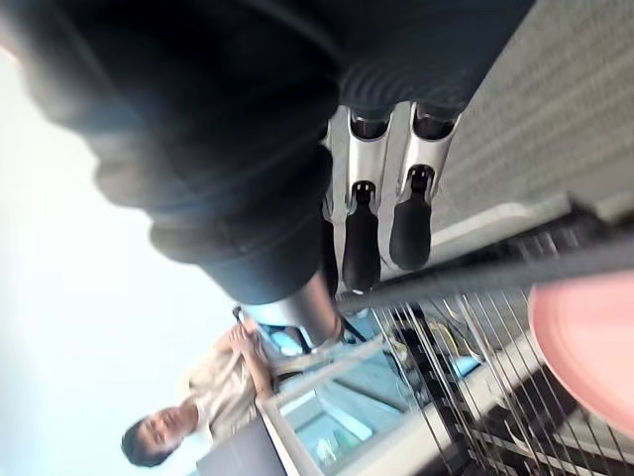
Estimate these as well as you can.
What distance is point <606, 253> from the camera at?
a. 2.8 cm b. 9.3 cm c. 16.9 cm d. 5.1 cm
c.
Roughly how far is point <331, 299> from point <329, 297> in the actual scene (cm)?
0.4 cm
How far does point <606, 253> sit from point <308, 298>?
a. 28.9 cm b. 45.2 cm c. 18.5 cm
c.
